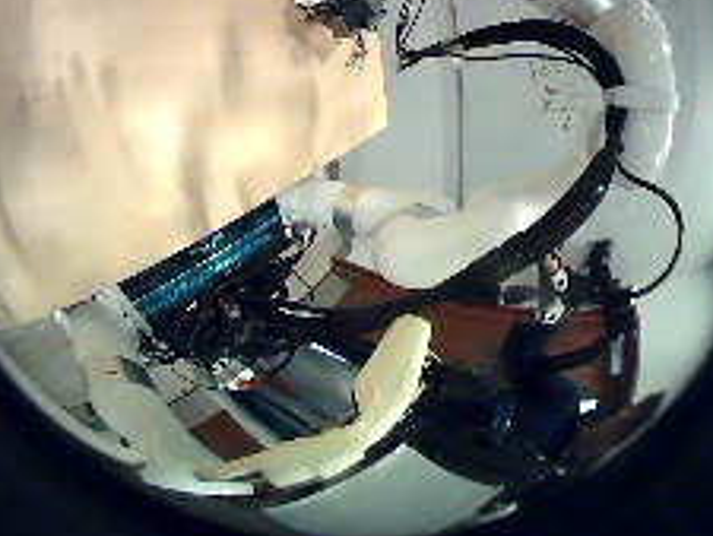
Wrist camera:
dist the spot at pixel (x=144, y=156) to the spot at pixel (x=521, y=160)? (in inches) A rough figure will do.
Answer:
~51 in
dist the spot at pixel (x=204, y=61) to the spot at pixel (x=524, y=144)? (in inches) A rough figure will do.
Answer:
~48 in
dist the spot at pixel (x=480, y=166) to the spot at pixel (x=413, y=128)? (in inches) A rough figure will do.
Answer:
~15 in
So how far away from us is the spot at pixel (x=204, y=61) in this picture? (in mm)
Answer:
~194 mm
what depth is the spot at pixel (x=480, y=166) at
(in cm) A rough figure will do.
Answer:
~105 cm
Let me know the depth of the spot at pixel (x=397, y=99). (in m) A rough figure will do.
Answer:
~0.95 m
